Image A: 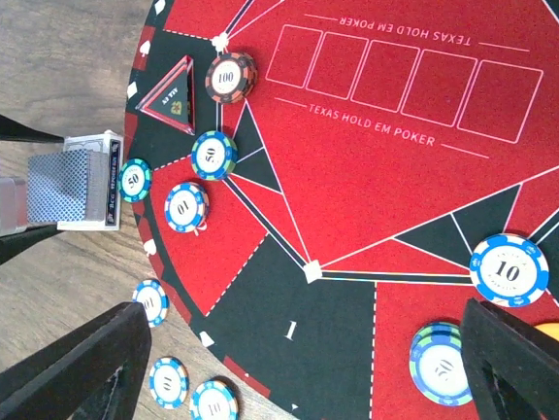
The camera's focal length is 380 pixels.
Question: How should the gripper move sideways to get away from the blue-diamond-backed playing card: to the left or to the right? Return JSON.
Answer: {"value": "right"}

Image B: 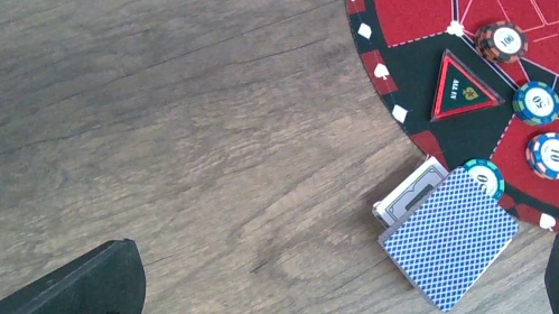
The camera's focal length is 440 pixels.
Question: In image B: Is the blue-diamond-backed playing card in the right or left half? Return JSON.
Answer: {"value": "right"}

